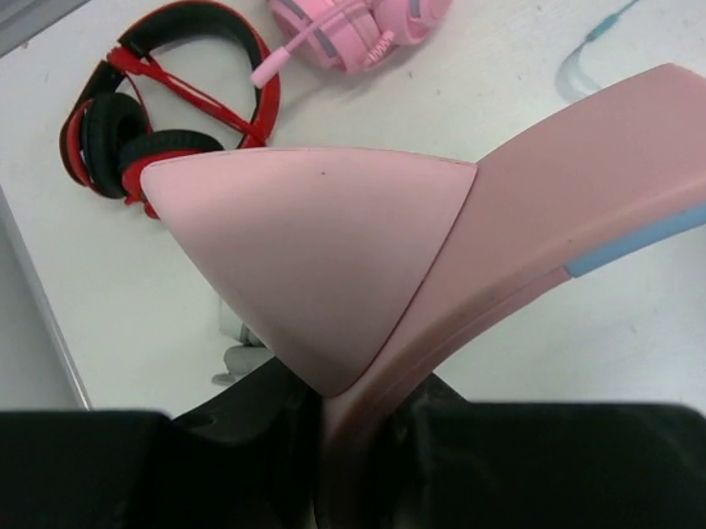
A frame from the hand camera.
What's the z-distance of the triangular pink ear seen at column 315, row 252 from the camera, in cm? Approx. 9.0 cm
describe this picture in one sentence a dark gripper holds a pink headband with a triangular cat-style ear, with red and black headphones and a pink headset with a mic lying on a white surface behind it.
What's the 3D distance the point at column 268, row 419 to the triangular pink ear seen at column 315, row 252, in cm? Approx. 3.1 cm
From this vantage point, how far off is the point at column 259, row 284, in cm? Approx. 9.2 cm
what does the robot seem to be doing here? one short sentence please it's holding up a pair of headphones, maybe to move or sort them.
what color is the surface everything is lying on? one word white
